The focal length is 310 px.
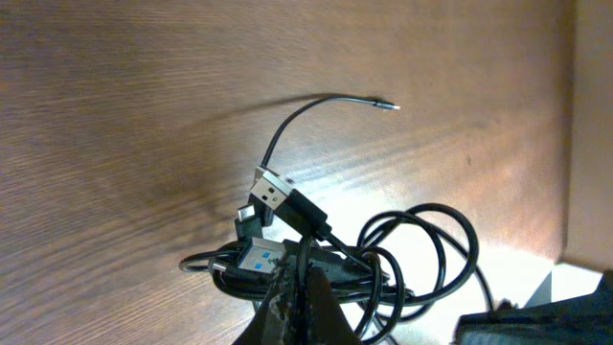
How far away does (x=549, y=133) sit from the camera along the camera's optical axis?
591 mm

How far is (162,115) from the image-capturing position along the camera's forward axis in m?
0.18

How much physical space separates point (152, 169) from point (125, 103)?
39mm

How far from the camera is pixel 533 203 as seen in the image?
0.57 metres

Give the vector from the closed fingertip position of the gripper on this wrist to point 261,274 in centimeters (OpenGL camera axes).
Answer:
(-2.1, -1.6, -5.7)

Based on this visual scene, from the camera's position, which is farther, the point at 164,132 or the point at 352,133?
the point at 352,133

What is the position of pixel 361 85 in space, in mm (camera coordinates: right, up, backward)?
(48, 78, -278)

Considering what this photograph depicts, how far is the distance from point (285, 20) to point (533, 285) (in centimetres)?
69.3

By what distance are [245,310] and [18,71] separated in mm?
193

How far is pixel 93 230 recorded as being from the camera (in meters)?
0.17

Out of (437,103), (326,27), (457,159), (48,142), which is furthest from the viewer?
(457,159)

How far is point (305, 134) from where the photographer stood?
245 mm

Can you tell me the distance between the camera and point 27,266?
15.2 cm

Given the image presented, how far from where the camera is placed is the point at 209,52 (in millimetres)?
195

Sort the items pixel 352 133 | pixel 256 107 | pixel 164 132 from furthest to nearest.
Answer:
pixel 352 133, pixel 256 107, pixel 164 132

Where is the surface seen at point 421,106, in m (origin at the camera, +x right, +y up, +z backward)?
(0.124, 0.071, -0.335)

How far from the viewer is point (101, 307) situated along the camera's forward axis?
172 millimetres

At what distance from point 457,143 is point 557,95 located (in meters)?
0.39

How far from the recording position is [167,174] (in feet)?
0.61

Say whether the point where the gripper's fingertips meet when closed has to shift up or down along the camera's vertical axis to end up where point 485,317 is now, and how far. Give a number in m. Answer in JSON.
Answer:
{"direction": "down", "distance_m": 0.034}

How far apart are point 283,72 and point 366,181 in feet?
0.42

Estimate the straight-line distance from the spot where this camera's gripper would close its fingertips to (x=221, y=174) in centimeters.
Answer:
13.0

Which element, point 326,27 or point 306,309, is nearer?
point 306,309

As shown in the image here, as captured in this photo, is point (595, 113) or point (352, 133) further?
point (595, 113)

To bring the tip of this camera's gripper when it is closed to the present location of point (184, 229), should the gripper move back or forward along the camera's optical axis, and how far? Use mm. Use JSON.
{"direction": "forward", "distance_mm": 101}

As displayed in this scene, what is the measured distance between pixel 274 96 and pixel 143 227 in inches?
4.81

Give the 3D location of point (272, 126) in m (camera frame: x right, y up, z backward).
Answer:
(-0.025, 0.034, -0.227)
